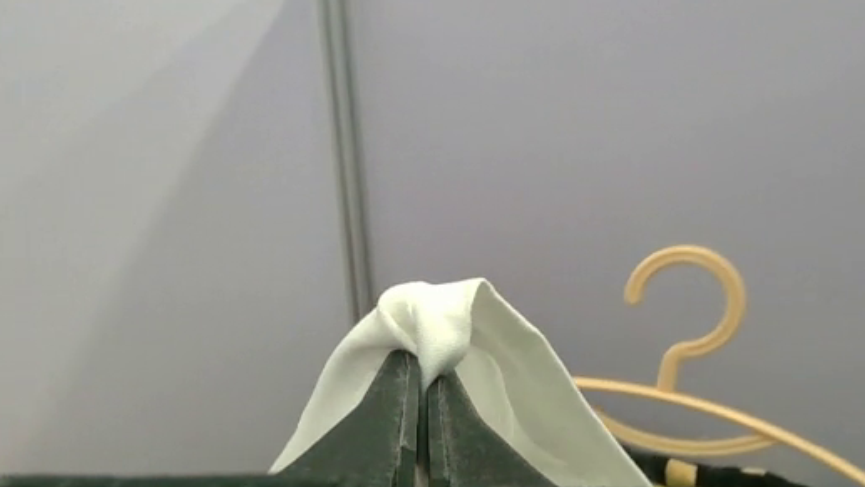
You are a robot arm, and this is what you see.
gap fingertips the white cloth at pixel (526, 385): 2.8 centimeters
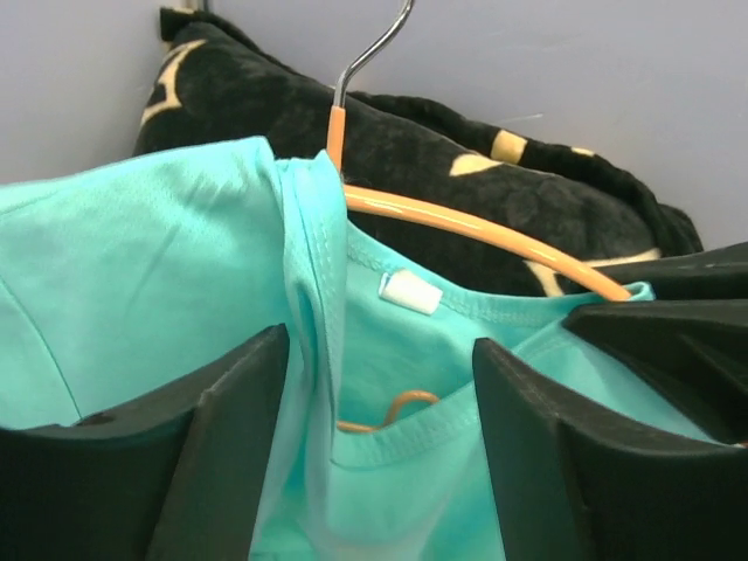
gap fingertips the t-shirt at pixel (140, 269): 7.7 centimeters
